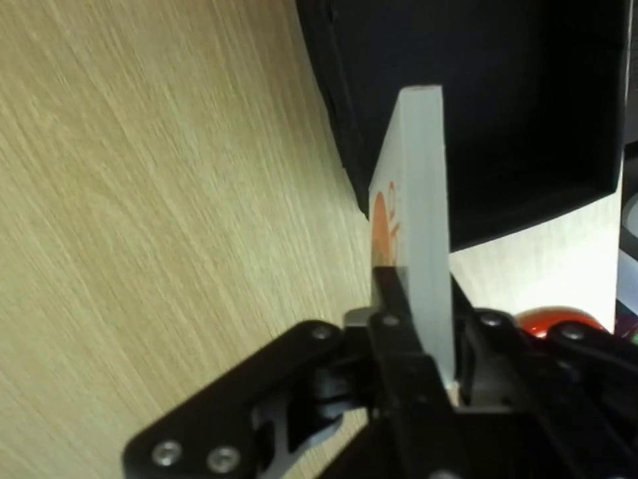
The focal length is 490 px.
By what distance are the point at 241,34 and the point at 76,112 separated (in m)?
0.100

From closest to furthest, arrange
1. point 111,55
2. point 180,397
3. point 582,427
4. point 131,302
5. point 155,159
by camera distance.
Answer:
point 582,427
point 111,55
point 155,159
point 131,302
point 180,397

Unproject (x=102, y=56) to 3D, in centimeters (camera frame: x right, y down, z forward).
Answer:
(-11.3, -9.6, 25.8)

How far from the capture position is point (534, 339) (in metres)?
0.125

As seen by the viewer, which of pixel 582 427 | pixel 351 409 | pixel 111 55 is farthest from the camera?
pixel 111 55

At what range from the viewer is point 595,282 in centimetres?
38.8

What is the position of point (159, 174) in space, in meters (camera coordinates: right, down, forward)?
(-0.095, -0.039, 0.294)

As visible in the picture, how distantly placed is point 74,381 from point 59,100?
0.672 feet

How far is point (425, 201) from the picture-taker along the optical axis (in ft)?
0.451

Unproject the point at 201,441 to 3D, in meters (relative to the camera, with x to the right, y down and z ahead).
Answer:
(-0.021, 0.036, 0.086)

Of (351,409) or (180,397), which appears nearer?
(351,409)

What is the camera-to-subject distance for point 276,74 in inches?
10.84

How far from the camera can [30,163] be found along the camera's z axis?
10.99 inches

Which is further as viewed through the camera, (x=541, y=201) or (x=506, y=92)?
(x=506, y=92)

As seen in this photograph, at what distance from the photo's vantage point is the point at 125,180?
11.51 inches

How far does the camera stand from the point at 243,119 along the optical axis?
0.285 m

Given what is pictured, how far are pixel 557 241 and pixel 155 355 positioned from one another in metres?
0.310

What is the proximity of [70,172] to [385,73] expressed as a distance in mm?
191

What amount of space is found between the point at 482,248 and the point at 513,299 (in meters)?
0.061

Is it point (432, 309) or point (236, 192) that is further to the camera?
point (236, 192)

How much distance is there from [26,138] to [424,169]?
0.236m

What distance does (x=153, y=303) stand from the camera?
337 mm

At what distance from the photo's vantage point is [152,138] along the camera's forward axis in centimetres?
28.3
